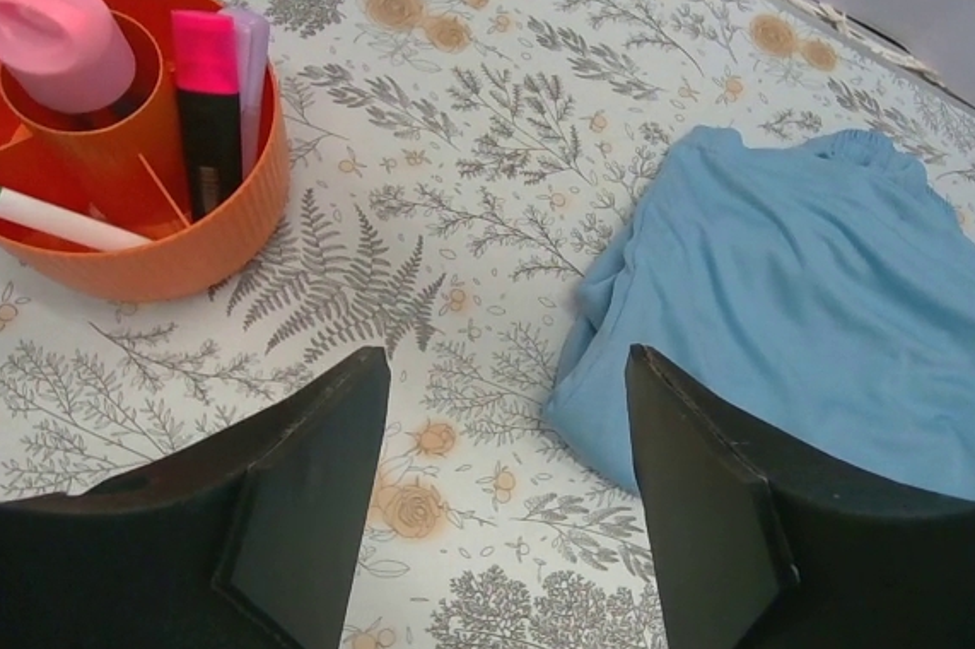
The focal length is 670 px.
[request] Robot self-check: advance 0.08 m in gripper direction; still short of the pink highlighter at 207,72? Yes or no?
[reply] yes
[request] Is the green-capped pen at 33,212 at a distance of less than 0.6 m from the tips of the gripper fingers? Yes or no?
[reply] yes
[request] How far is the pink bottle at 58,38 beyond where the jaws currently end, along the gripper axis? Use m. Leave out the unit.
[reply] 0.137
[request] Ignoring left-right and up-down, how far ahead of the fingers along the gripper's axis is the lilac marker at 250,55? Use m. Leave out the unit.
[reply] 0.190
